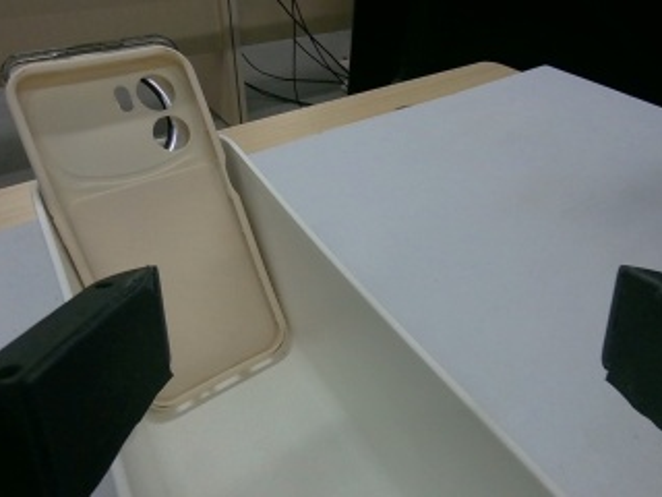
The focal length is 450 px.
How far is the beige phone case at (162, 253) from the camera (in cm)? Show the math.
True size ≈ 17.2 cm
Opposite edges: (88, 53), (213, 391)
Size in pixels = √((213 − 88)² + (391 − 53)²) = 360 px
Depth = focal length × true size / size in pixels = 450 × 17.2 / 360 = 21.5 cm
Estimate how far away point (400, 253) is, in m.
0.322
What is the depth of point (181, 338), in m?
0.227
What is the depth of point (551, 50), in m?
1.167
